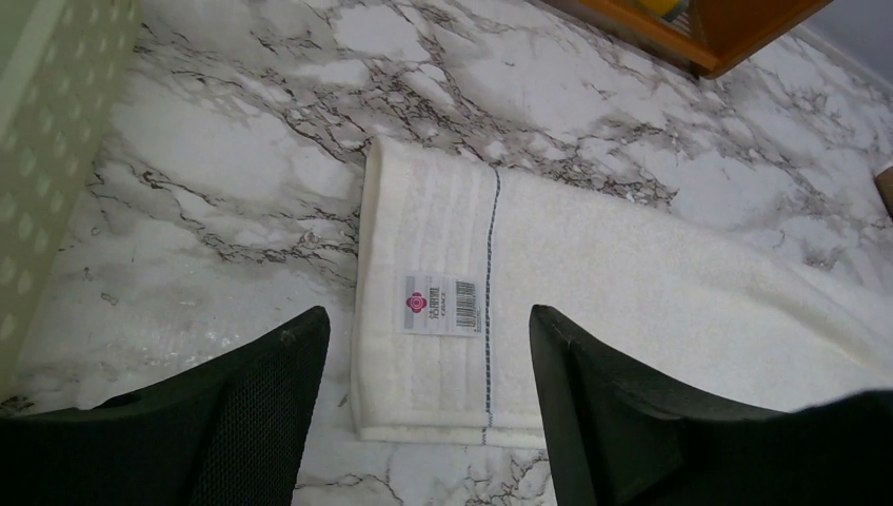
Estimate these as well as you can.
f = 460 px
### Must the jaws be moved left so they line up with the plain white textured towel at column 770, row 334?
No

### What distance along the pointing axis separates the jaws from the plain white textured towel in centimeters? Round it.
Something like 10 cm.

